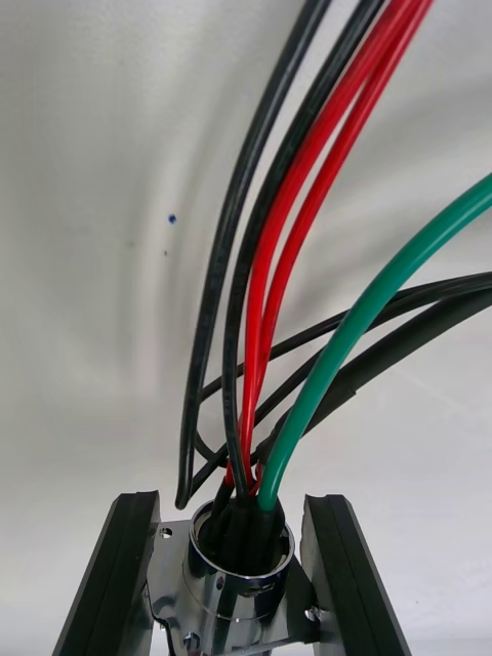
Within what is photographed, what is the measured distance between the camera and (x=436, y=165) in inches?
4.13

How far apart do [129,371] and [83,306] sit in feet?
0.095

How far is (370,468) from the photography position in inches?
6.68

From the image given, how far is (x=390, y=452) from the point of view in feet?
0.538

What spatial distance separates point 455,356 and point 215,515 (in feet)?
0.311

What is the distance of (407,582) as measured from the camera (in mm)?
242

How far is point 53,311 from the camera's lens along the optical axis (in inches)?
5.03

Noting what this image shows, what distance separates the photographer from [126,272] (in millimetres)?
121

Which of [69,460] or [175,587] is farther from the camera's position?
[69,460]

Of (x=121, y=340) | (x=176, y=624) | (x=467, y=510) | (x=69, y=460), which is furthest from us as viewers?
(x=467, y=510)

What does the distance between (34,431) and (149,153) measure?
0.119m

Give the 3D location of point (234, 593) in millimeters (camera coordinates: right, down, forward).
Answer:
(-2, 59, 87)

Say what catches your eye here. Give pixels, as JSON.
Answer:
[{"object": "harness", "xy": [270, 308]}, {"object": "limp wires", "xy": [379, 305]}]

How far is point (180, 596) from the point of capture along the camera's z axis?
0.091m

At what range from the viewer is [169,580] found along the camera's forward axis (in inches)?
3.71

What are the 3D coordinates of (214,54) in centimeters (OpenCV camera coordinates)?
(-0.6, -6.2, 9.0)

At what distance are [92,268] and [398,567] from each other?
23.2 centimetres

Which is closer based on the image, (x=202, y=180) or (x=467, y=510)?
(x=202, y=180)
